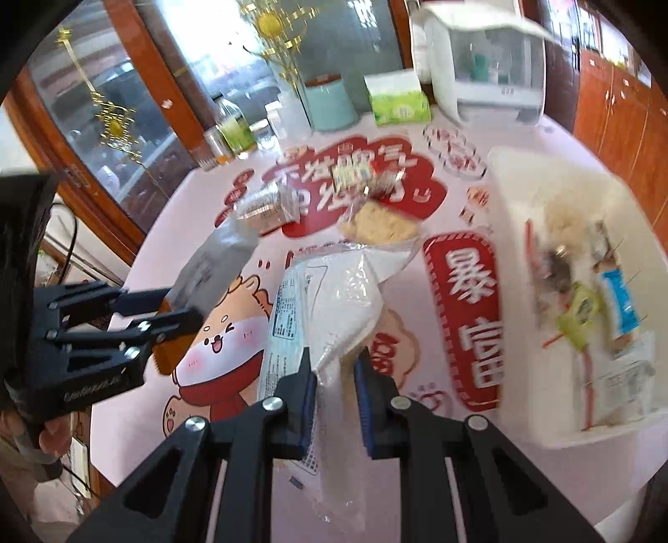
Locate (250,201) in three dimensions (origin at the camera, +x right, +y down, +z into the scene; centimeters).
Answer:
(-13.2, -13.3, 36.6)

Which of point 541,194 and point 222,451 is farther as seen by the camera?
point 541,194

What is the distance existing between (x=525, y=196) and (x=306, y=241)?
1.049ft

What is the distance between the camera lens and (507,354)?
19.7cm

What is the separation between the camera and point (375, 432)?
0.070 m

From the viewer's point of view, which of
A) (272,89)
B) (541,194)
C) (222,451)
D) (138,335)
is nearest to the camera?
(222,451)

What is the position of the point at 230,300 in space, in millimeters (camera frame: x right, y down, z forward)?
(-142, 19, 327)

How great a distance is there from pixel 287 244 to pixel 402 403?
307mm

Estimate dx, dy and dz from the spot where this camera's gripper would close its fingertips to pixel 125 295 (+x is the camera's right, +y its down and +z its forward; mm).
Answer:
(-149, -30, 6)

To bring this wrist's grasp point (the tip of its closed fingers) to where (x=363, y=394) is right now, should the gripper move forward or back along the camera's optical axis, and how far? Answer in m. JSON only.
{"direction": "back", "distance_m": 0.042}

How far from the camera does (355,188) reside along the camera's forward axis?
35.5cm

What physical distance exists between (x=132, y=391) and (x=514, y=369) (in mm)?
516

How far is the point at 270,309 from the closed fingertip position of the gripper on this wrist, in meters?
0.190

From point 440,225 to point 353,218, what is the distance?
11.2 cm

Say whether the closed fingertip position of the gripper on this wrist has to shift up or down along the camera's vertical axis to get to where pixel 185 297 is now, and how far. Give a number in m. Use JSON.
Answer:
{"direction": "up", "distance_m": 0.030}

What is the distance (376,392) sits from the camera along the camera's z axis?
8.7 cm

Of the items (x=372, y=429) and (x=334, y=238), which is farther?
(x=334, y=238)

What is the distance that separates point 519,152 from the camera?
21.8 cm

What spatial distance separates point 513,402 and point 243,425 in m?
0.227

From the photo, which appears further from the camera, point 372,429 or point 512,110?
point 512,110

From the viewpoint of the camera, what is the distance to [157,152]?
126.4 cm

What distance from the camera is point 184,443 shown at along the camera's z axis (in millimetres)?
54

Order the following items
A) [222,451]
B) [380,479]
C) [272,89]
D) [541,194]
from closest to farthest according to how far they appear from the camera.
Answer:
[222,451] → [380,479] → [541,194] → [272,89]

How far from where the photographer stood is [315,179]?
0.427 meters

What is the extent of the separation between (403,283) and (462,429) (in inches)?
8.48

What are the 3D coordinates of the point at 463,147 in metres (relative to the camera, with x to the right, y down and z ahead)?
(0.242, -0.263, 0.383)

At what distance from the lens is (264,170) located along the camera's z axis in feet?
1.660
